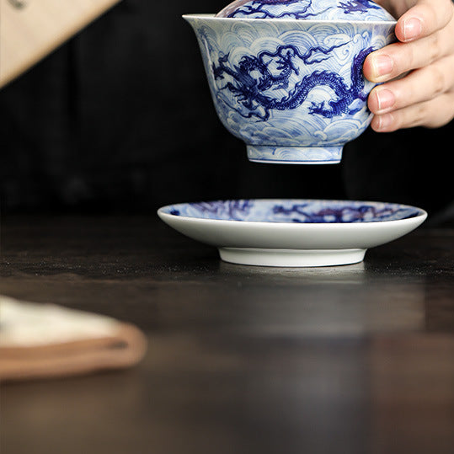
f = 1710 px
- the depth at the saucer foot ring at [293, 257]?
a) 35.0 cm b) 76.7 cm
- b) 76.7 cm
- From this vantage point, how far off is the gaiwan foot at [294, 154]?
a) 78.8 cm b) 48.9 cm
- a) 78.8 cm
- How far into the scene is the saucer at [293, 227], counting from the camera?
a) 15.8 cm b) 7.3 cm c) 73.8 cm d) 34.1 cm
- c) 73.8 cm
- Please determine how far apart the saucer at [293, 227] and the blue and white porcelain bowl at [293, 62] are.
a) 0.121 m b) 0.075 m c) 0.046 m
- b) 0.075 m
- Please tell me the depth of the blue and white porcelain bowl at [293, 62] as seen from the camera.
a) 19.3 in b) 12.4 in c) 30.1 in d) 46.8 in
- c) 30.1 in
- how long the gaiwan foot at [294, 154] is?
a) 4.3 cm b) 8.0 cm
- a) 4.3 cm
